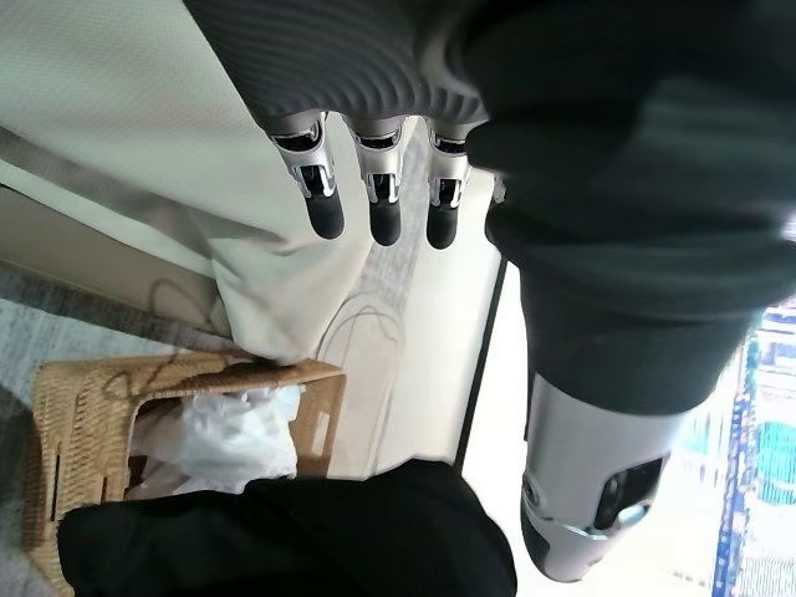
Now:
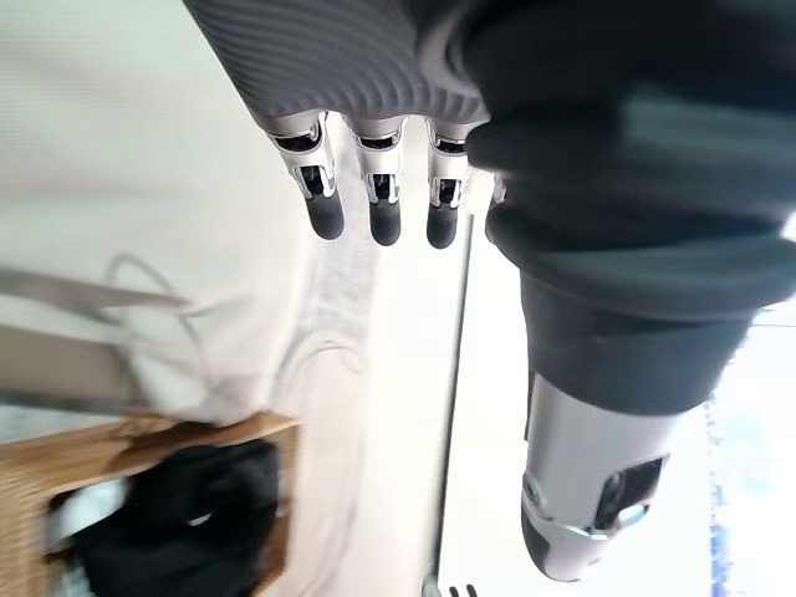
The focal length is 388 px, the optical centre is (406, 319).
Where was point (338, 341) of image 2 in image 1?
[378, 307]
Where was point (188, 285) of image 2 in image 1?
[282, 226]
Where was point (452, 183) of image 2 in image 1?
on the gripper
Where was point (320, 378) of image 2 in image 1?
[357, 340]
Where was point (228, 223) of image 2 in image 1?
hidden
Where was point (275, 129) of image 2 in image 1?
on the gripper
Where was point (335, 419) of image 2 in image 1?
[367, 381]
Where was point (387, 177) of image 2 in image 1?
on the gripper
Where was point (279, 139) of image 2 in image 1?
on the gripper
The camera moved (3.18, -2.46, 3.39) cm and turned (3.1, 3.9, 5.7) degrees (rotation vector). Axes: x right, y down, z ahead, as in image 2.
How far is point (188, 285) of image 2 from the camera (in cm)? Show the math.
Match in image 1: (282, 226)
Lens distortion: small
Without the rotation = (282, 226) rotated by (-3.1, -3.9, -5.7) degrees = (246, 260)
Shift in x = 246 − 188 = 58 px
Pixels from centre = 246 − 406 = -160 px
Depth = (focal length × move right − pixels from centre × move ahead) / shift = (388 × 3.18 − (-160) × 3.39) / 58 = (1233.84 − (-542.4)) / 58 = 1776.24 / 58 = 30.6 cm
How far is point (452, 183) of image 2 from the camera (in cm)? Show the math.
Match in image 1: it moves with the camera, so can't triangulate
Estimated depth ≈ 14.0 cm
